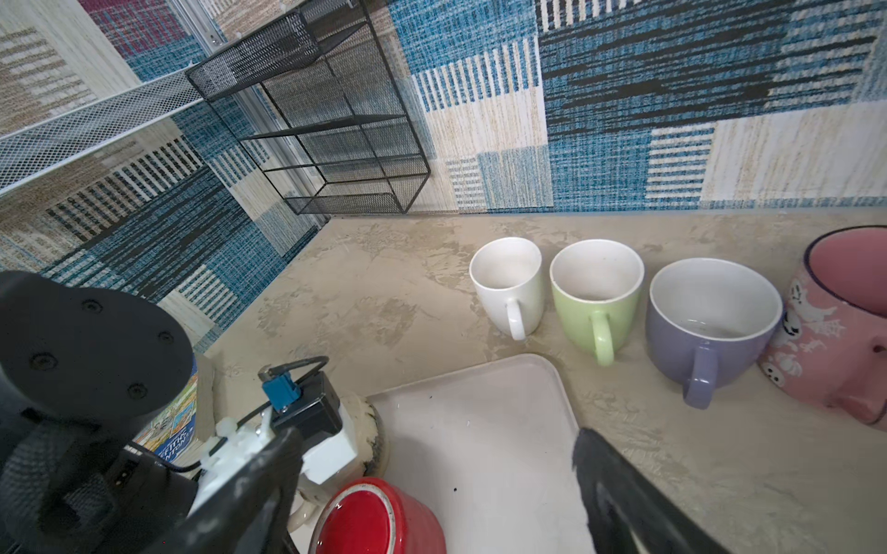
tool tip to the red mug at [374, 520] - 19.4 cm.
lateral correction for the green mug at [596, 272] - Right.
fingertip-to-white mug at [506, 262] lateral offset - Right 9.0 cm.
the white mug at [506, 262] z distance from camera - 39.5 cm.
